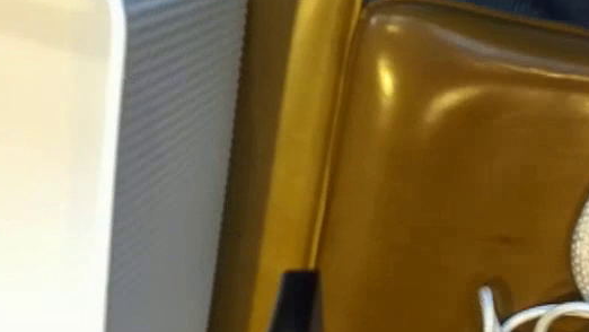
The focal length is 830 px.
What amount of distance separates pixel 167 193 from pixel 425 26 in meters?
0.17

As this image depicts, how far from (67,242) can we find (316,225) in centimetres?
16.5

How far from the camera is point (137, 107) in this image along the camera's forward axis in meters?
0.35

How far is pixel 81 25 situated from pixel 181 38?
0.488 feet

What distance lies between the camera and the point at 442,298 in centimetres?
50.7

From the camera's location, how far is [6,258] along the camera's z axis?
571 mm

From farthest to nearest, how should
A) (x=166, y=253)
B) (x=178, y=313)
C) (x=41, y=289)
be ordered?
(x=41, y=289) → (x=178, y=313) → (x=166, y=253)

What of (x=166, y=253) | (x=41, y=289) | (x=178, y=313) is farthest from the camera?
(x=41, y=289)

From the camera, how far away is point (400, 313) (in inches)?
20.39

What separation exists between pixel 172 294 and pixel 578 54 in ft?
0.84

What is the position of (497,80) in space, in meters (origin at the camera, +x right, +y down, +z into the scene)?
(0.112, -0.047, 0.452)

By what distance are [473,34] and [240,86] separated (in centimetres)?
13.4

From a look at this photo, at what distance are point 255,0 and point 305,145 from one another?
3.34 inches

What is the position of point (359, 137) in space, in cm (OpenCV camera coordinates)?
(3.8, -1.7, 47.9)

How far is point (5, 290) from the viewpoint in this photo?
0.58 m

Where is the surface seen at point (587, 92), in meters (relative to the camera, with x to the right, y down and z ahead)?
(0.162, -0.041, 0.444)

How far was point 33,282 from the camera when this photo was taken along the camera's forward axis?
0.57 metres

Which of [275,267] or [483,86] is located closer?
[483,86]

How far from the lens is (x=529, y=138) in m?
0.46

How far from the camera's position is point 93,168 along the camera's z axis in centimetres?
53.3

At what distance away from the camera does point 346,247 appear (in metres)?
0.51

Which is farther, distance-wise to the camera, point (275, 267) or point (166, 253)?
point (275, 267)

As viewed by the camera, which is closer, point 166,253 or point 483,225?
point 166,253
